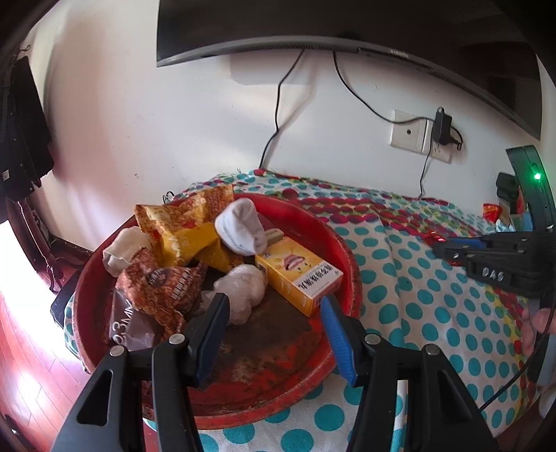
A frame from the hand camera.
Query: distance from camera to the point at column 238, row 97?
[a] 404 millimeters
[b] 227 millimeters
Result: a
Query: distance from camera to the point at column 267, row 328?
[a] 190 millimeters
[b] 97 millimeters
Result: a
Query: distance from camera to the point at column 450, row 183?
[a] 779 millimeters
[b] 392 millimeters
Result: b
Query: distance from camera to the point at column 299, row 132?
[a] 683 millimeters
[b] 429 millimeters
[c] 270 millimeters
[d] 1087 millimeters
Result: b
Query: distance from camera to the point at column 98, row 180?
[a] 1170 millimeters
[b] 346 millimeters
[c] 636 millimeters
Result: c
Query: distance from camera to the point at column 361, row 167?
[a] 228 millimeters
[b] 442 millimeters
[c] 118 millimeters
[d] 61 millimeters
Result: b
